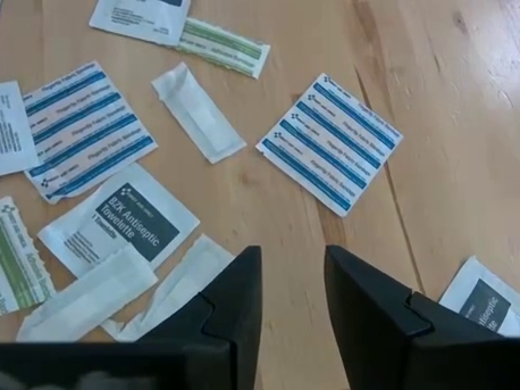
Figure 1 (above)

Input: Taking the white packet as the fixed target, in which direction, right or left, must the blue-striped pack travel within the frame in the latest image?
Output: left
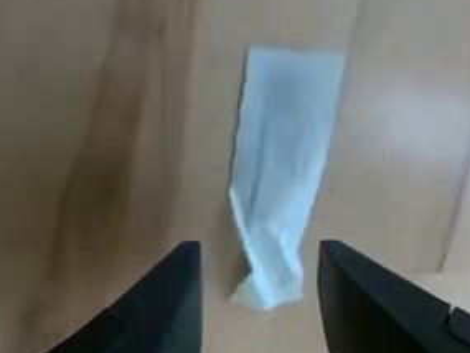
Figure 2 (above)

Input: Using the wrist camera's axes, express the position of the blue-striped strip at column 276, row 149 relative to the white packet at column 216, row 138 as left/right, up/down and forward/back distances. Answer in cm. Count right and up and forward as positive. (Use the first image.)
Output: [3.2, -0.6, 0.3]
